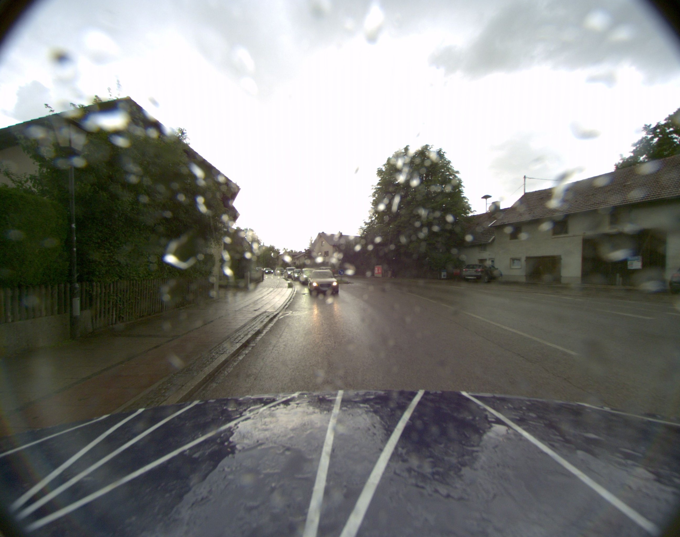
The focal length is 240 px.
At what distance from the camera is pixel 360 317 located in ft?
26.3

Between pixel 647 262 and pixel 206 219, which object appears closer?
pixel 206 219

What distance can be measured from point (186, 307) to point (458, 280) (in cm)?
2244

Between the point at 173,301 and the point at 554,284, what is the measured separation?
24660 mm

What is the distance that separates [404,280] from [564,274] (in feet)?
39.8

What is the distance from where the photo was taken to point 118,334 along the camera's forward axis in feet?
18.0

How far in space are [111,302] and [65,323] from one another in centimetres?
112

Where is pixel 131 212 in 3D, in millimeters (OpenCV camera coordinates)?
(-5031, -1403, 5732)

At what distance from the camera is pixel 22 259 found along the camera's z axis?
379 centimetres

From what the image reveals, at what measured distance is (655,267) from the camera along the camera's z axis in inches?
566

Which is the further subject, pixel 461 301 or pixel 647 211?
pixel 647 211

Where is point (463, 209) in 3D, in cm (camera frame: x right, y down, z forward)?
(1159, -587, 2264)

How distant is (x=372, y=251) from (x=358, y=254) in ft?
30.9

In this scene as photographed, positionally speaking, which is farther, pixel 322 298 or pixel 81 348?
pixel 322 298

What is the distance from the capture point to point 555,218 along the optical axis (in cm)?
1876

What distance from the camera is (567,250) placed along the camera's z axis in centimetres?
1814

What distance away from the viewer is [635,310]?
8.04 metres

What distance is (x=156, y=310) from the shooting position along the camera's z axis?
7006 millimetres

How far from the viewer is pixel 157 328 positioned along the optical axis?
240 inches

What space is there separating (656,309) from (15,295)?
1659 cm

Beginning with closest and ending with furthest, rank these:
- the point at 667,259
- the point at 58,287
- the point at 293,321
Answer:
the point at 58,287 < the point at 293,321 < the point at 667,259

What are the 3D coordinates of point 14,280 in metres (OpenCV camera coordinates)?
(-5.11, 0.15, 3.74)

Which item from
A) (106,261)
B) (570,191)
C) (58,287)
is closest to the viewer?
(58,287)
